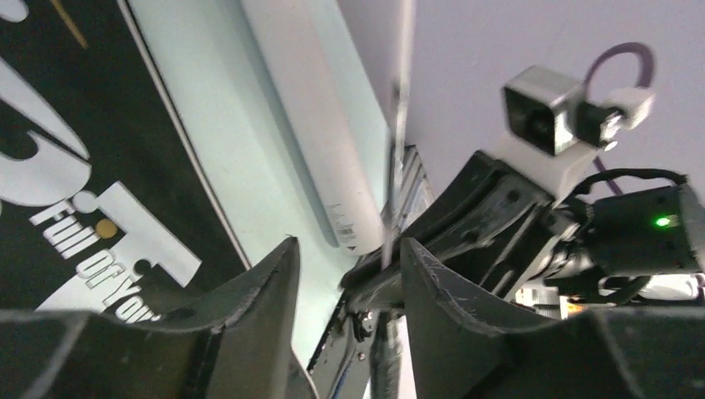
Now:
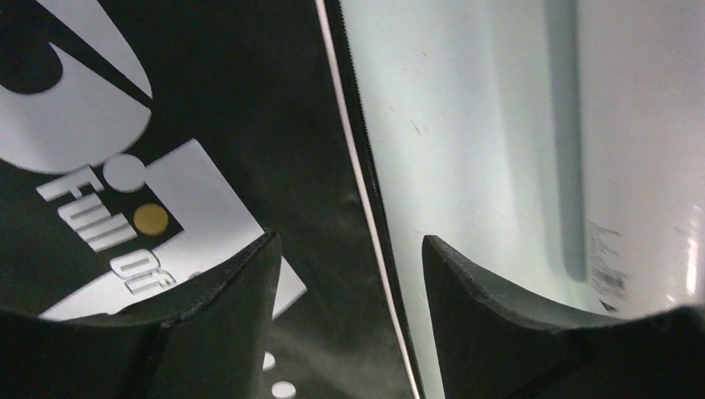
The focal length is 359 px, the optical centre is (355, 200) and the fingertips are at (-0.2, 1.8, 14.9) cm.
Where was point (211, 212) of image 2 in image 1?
[138, 221]
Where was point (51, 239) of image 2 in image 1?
[39, 253]
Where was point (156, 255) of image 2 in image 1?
[112, 253]
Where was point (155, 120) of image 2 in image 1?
[94, 171]
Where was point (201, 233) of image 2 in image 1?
[137, 234]
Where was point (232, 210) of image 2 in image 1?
[148, 219]
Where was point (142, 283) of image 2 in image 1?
[101, 276]
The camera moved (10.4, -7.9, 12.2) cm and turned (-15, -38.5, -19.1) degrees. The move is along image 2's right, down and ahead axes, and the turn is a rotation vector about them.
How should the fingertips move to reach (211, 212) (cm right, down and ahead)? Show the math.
Same point in image 1: (138, 221)
Lens distortion: small
Corrected for the turn = (138, 221) rotated by (15, 38.5, 19.1) degrees = (416, 101)
Shift in x = 416 - 211 = 205 px
Pixels from centre = 416 - 355 = 61 px
Depth = (focal length * move right - pixels from centre * move ahead) / shift = (359 * 10.4 - 61 * 12.2) / 205 = (3733.6 - 744.2) / 205 = 2989.4 / 205 = 14.6 cm
Right of the camera = (x - centre x) * depth / focal length = (211 - 355) * 14.6 / 359 = -5.9 cm
Down from the camera = (y - centre y) * depth / focal length = (212 - 200) * 14.6 / 359 = 0.5 cm
From the fingertips = (right, down, depth) - fingertips = (-5.9, 0.5, 14.6) - (-0.2, 1.8, 14.9) = (-5.7, -1.3, -0.3) cm
Is that point where the fingertips would close? no
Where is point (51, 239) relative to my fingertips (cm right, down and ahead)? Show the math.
Same point in image 1: (39, 253)
Lens distortion: small
Corrected for the turn = (39, 253) rotated by (15, 38.5, 19.1) degrees = (346, 109)
Shift in x = 346 - 51 = 295 px
Pixels from centre = 346 - 355 = -9 px
Depth = (focal length * move right - pixels from centre * move ahead) / shift = (359 * 10.4 - (-9) * 12.2) / 295 = (3733.6 - (-109.8)) / 295 = 3843.4 / 295 = 13.0 cm
Right of the camera ≈ -11.2 cm
Down from the camera ≈ 1.5 cm
From the fingertips = (right, down, depth) - fingertips = (-11.2, 1.5, 13.0) - (-0.2, 1.8, 14.9) = (-11.0, -0.3, -1.9) cm
Is that point where the fingertips would close? no
